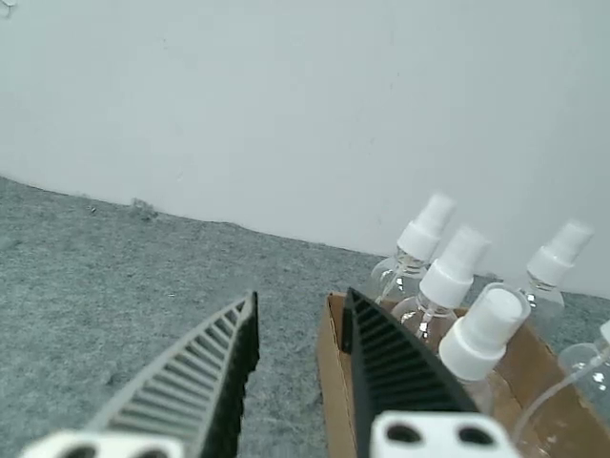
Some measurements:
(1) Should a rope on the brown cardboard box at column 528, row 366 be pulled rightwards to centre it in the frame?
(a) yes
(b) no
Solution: b
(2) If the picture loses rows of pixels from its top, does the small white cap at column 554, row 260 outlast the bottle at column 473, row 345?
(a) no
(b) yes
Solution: a
